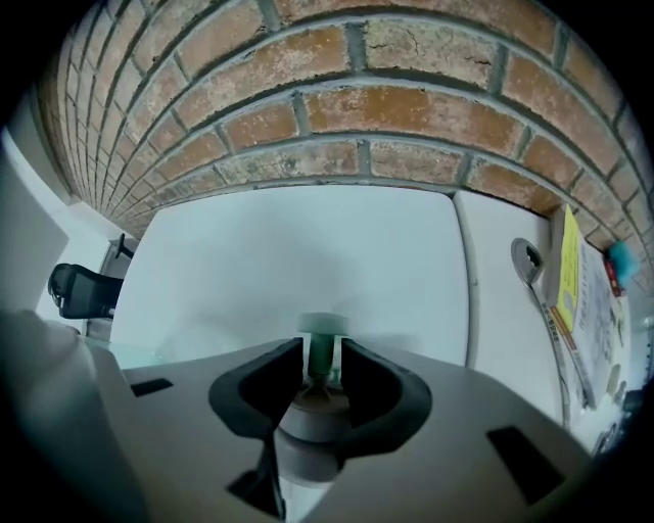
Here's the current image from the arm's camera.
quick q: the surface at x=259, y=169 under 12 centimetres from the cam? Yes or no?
no
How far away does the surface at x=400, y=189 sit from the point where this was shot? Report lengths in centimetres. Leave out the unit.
17.7
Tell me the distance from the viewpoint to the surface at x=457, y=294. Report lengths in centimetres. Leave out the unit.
11.7
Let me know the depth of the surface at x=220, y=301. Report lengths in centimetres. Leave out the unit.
17.1
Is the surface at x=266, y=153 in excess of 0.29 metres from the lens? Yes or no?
no
